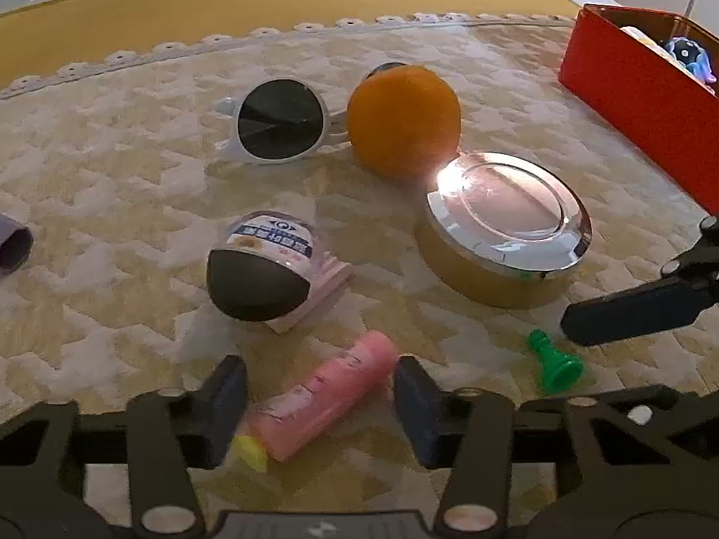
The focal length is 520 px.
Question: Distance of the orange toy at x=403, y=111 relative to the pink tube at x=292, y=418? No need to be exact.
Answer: ~14 cm

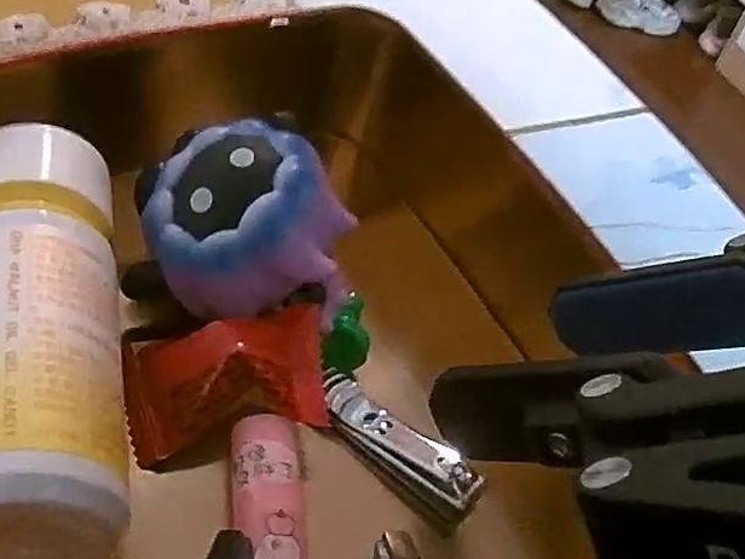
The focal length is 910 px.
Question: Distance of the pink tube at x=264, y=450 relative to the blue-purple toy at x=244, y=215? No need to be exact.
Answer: ~6 cm

